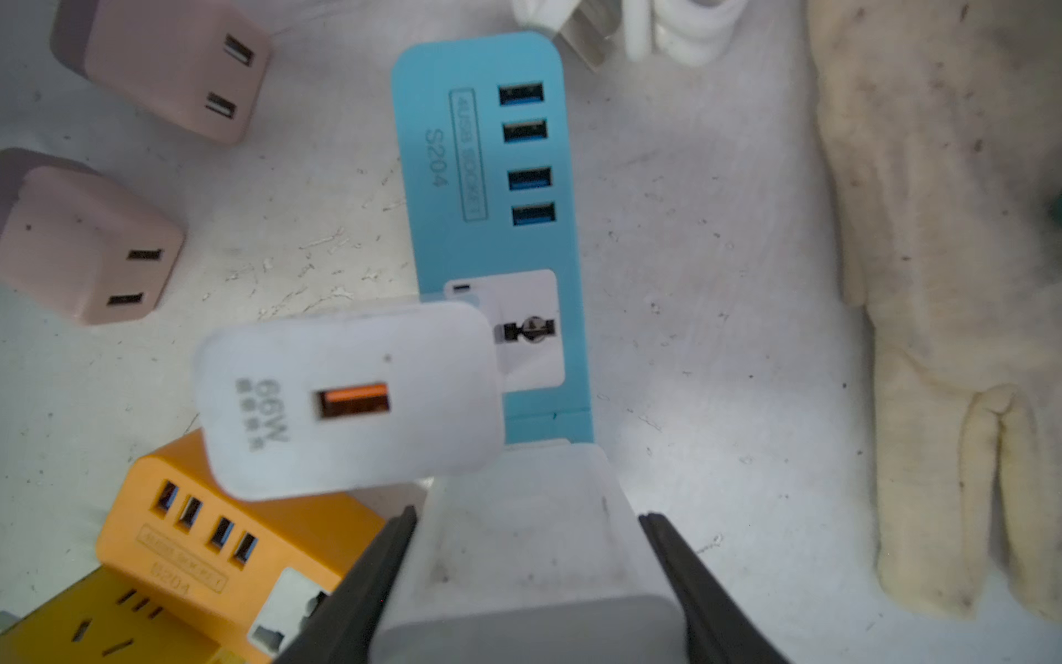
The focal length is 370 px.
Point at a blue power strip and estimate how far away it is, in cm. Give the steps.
Pixel: (488, 242)
Endpoints: (413, 249), (577, 235)
Apparent span = sqrt((577 - 413)**2 + (249 - 235)**2) = 165 px
Actual span ~ 4.9 cm
Distance from the camera = focal length * actual span / apparent span = 370 * 4.9 / 165 = 11.0 cm
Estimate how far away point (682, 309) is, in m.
0.14
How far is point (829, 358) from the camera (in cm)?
14.1
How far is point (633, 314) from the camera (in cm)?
14.3
